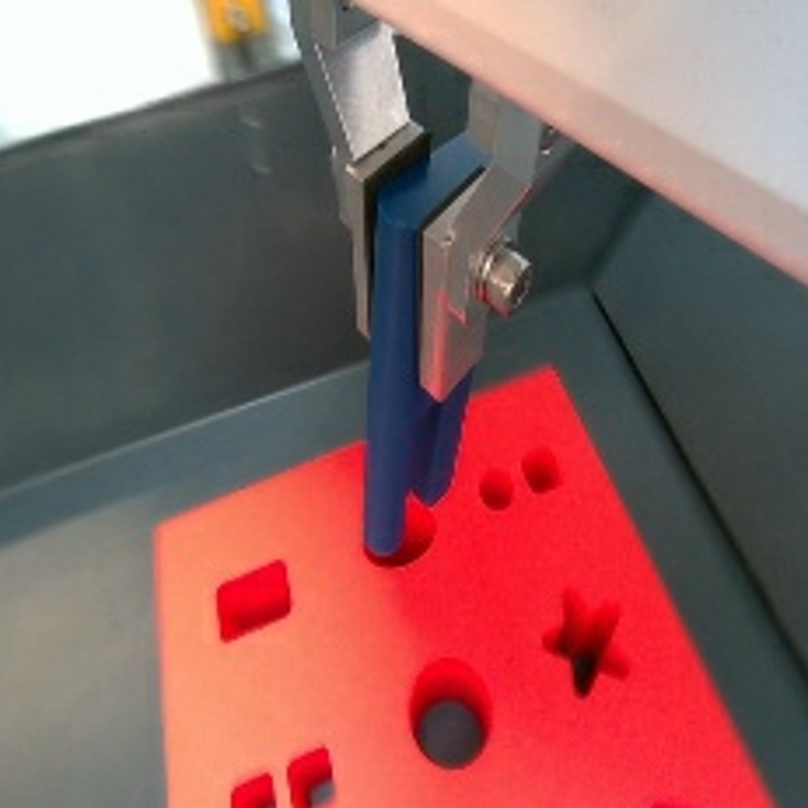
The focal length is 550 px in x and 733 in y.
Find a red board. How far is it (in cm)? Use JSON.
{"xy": [302, 673], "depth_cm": 24.5}
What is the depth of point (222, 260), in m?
0.331
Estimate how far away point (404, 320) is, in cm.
13.1
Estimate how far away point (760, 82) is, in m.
0.059
